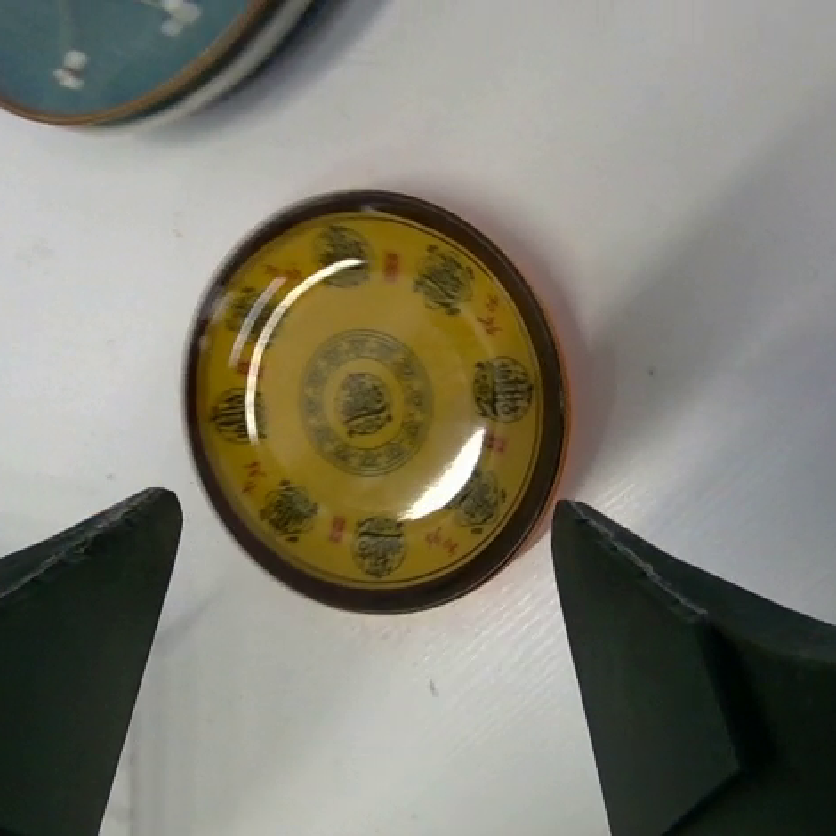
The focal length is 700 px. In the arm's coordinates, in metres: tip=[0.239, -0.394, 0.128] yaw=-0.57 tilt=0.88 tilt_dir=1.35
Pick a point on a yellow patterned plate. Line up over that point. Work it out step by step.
Yellow patterned plate: at (374, 399)
Going straight down, the gripper lands at: (488, 462)
Gap right in the picture ≈ -0.045 m
Gap up in the picture ≈ 0.022 m
Picture right, in the arm's axes = (cos(yaw), sin(yaw)) = (cos(-0.57), sin(-0.57)) = (0.842, -0.540)
Picture up, in the arm's axes = (-sin(yaw), cos(yaw)) = (0.540, 0.842)
Move = gap right × picture right + gap up × picture up = -0.045 × (0.842, -0.540) + 0.022 × (0.540, 0.842) = (-0.026, 0.043) m
Target = tip + move = (0.239, -0.394) + (-0.026, 0.043) = (0.213, -0.351) m
Distance to move = √((-0.026)² + 0.043²) = 0.050 m
Lined up to begin with (within 0.02 m)? 0.050 ≥ 0.02, so no
